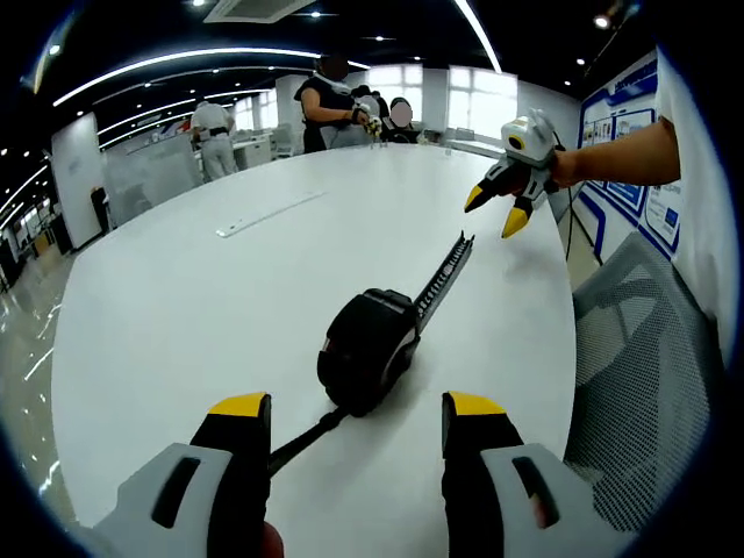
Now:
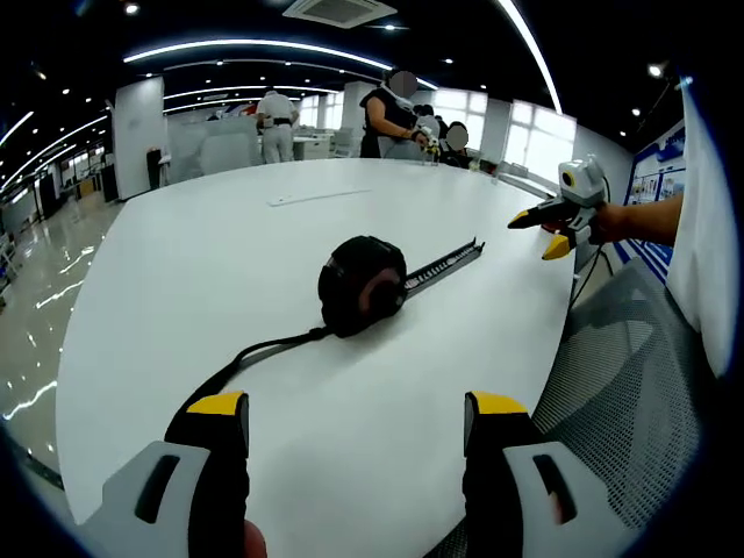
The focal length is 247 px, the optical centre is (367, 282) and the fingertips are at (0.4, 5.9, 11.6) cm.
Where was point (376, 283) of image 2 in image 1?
[395, 354]
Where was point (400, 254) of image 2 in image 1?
[410, 305]
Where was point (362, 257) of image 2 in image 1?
[369, 329]
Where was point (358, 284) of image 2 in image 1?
[375, 364]
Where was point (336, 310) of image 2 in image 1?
[348, 392]
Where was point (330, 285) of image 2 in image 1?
[335, 369]
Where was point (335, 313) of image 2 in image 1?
[347, 394]
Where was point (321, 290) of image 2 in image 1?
[323, 375]
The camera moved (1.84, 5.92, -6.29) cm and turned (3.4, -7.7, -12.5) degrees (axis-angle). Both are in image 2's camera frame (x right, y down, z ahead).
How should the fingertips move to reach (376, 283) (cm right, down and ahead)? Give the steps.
Same point in image 1: (395, 354)
Lens distortion: small
With the camera's turn undone = (395, 354) rotated by (-3.4, 7.7, 12.5) degrees = (411, 380)
Shift in y = 380 - 283 = 97 px
Pixels from centre = 380 - 282 = 98 px
Depth = (focal length * move down - pixels from centre * move ahead) / shift = (247 * 5.92 - 98 * (-6.29)) / 97 = (1462.24 - (-616.42)) / 97 = 2078.66 / 97 = 21.4 cm
Right of the camera = (x - centre x) * depth / focal length = (376 - 367) * 21.4 / 247 = 0.8 cm
Down from the camera = (y - centre y) * depth / focal length = (283 - 282) * 21.4 / 247 = 0.1 cm
From the fingertips = (right, down, depth) - fingertips = (0.8, 0.1, 21.4) - (0.4, 5.9, 11.6) = (0.4, -5.8, 9.8) cm
Would closing now pinch that exact spot? no
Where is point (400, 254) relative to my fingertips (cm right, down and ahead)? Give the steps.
Same point in image 1: (410, 305)
Lens distortion: small
With the camera's turn undone = (410, 305) rotated by (-3.4, 7.7, 12.5) degrees = (438, 334)
Shift in y = 334 - 254 = 80 px
Pixels from centre = 334 - 282 = 52 px
Depth = (focal length * move down - pixels from centre * move ahead) / shift = (247 * 5.92 - 52 * (-6.29)) / 80 = (1462.24 - (-327.08)) / 80 = 1789.32 / 80 = 22.4 cm
Right of the camera = (x - centre x) * depth / focal length = (400 - 367) * 22.4 / 247 = 3.0 cm
Down from the camera = (y - centre y) * depth / focal length = (254 - 282) * 22.4 / 247 = -2.5 cm
From the fingertips = (right, down, depth) - fingertips = (3.0, -2.5, 22.4) - (0.4, 5.9, 11.6) = (2.6, -8.4, 10.8) cm
Would closing now pinch that exact spot? no
